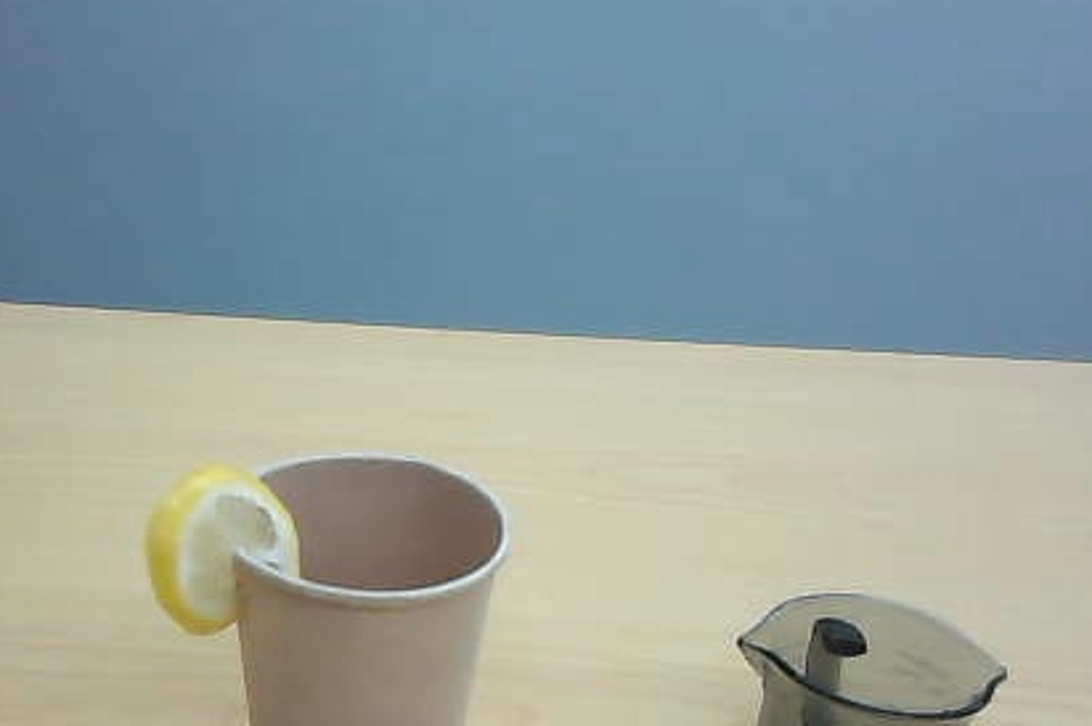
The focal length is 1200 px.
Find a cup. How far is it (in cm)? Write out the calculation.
Location: (361, 645)
Opposite edges: (239, 630), (469, 684)
Size in the image = sqrt((469 - 239)^2 + (684 - 630)^2) = 236 px
Real size ≈ 5.9 cm
Depth = focal length * real size / size in the image = 1200 * 5.9 / 236 = 30.0 cm
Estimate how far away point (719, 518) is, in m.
0.520
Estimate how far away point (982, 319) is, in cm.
72.2
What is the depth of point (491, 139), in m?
0.670
